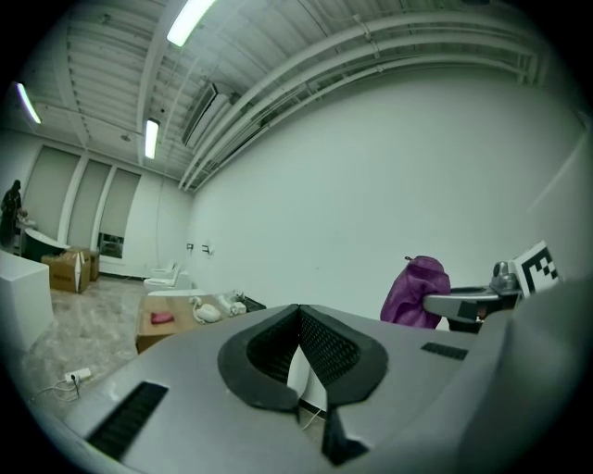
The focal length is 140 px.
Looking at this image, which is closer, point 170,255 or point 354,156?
point 354,156

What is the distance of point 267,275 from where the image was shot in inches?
41.53

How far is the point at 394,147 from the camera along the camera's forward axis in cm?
63.8

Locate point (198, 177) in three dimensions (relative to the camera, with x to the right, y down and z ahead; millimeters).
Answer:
(-2277, -1370, 2706)

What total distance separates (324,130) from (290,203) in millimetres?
688

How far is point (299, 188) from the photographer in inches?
40.03

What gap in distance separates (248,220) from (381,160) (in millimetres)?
1210

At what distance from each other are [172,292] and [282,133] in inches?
95.30

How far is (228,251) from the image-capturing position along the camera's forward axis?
1496 mm

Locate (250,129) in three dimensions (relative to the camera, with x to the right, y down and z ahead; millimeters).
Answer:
(-608, -1405, 1516)

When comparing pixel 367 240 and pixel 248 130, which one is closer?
pixel 367 240

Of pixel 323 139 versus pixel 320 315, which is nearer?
pixel 320 315

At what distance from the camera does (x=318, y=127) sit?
103.1 cm

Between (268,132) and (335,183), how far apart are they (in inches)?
52.51

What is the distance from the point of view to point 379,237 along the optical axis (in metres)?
0.639

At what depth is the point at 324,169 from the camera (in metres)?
0.911

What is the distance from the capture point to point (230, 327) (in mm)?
70
